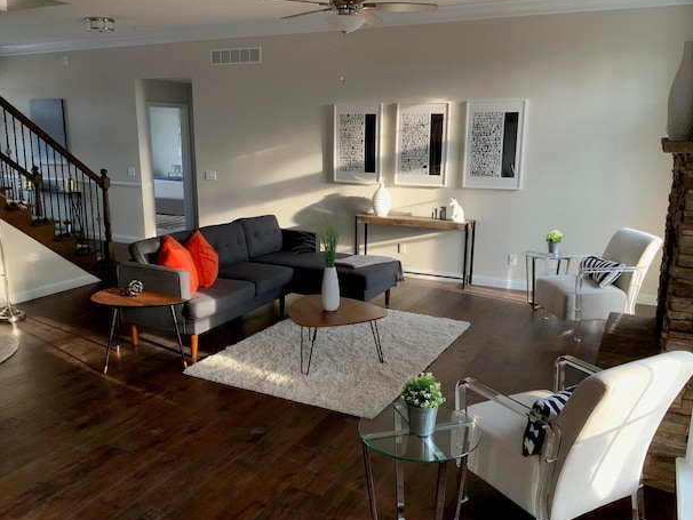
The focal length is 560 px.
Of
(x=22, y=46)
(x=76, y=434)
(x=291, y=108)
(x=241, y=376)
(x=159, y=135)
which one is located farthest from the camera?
(x=159, y=135)

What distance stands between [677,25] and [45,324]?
21.1ft

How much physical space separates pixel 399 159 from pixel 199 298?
10.8 ft

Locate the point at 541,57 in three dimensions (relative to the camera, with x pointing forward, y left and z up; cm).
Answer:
(576, -201, 209)

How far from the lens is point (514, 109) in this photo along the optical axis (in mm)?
5943

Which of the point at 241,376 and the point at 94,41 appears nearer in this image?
the point at 241,376

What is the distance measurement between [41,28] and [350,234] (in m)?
4.96

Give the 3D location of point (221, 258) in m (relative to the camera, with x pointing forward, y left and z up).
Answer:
(5.21, 1.17, 0.01)

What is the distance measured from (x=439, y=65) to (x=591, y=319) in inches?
129

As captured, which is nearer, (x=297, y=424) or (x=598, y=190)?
(x=297, y=424)

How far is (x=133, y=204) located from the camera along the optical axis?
8.55 meters

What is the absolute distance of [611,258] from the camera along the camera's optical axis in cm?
486

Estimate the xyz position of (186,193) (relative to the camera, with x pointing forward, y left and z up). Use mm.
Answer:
(9183, 2626, 1091)

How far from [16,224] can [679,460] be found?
5.91 metres

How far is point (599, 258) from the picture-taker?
15.7ft

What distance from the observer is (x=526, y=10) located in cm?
570

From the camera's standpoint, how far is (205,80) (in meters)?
7.65

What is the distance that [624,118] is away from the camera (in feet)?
18.1

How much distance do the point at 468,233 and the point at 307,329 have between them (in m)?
2.41

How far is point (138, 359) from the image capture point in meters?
4.24

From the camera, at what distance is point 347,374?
3943mm

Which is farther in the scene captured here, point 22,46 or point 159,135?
point 159,135

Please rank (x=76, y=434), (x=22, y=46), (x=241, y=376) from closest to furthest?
1. (x=76, y=434)
2. (x=241, y=376)
3. (x=22, y=46)
